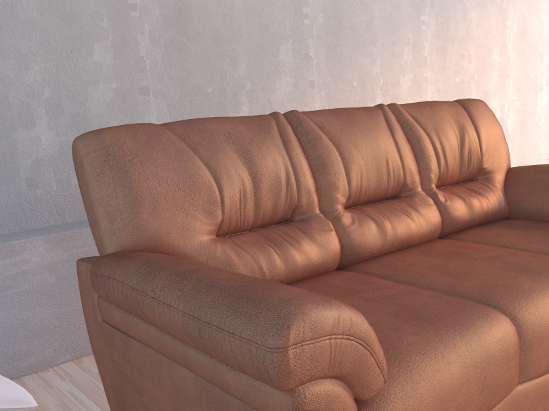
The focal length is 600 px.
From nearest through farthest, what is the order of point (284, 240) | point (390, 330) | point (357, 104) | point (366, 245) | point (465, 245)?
1. point (390, 330)
2. point (284, 240)
3. point (366, 245)
4. point (465, 245)
5. point (357, 104)

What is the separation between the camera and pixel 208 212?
173 cm

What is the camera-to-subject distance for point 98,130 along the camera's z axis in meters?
1.66

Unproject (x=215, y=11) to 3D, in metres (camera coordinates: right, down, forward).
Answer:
(-0.29, -0.95, 2.90)

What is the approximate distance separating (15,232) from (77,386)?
2.18 feet

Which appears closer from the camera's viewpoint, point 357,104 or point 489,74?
point 357,104

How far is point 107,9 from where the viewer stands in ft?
8.34

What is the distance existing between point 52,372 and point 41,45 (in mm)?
1304

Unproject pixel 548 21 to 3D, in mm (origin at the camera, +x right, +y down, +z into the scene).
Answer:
(2253, -1518, 5010)

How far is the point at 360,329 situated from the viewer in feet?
3.68

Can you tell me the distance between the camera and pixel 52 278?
2.34 meters

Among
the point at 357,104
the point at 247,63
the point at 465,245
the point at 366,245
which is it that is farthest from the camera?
the point at 357,104

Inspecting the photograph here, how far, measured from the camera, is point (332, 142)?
6.92 feet

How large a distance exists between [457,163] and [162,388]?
64.3 inches

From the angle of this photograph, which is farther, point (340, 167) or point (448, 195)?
point (448, 195)

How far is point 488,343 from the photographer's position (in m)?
1.44

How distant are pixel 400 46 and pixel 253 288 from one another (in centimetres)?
304

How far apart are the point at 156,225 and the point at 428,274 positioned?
837 millimetres

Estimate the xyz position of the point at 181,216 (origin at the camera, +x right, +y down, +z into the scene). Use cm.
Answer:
(-26, 3, 167)

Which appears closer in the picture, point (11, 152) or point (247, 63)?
point (11, 152)

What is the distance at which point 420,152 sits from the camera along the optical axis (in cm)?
239

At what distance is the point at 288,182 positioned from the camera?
1927 millimetres

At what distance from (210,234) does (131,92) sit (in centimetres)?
118
